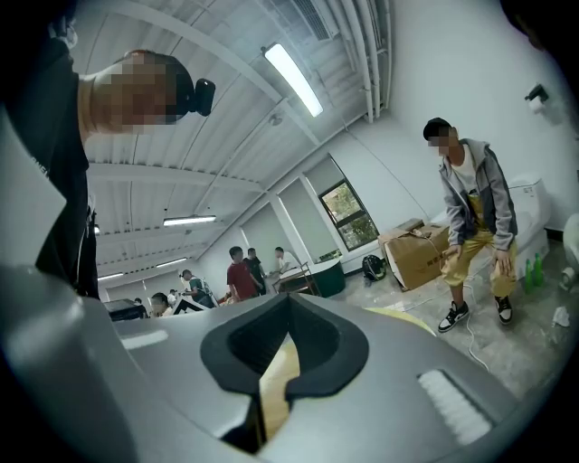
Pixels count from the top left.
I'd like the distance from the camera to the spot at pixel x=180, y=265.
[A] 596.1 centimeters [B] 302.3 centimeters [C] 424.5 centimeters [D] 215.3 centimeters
C
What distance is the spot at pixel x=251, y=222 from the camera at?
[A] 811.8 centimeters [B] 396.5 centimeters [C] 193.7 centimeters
B
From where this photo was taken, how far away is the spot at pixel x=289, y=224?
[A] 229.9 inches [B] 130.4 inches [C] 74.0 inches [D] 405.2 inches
B
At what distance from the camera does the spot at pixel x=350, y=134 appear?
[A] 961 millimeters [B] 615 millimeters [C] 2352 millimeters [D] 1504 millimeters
C
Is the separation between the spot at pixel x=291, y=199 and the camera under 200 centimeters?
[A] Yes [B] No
B
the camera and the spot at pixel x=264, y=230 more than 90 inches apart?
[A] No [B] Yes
B
